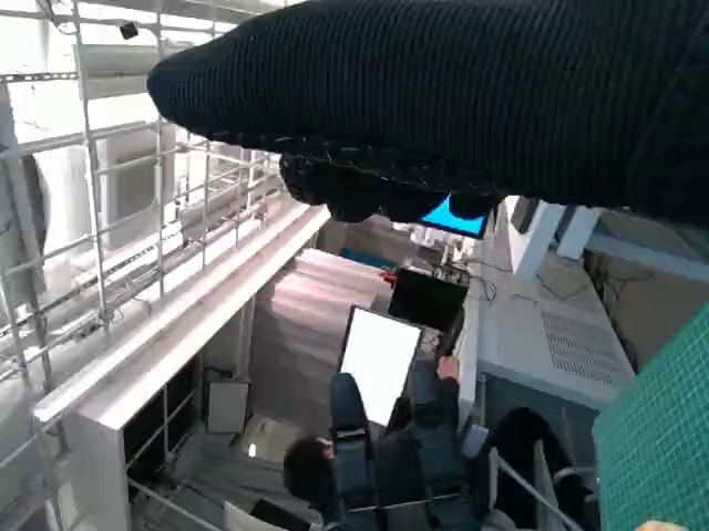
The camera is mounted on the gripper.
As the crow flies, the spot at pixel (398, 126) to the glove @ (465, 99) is 1.0 centimeters.
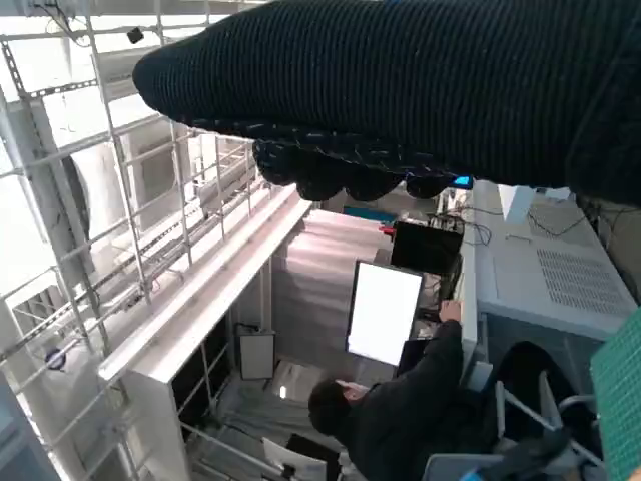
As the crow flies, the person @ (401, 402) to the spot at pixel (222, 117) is 123.3 centimeters.
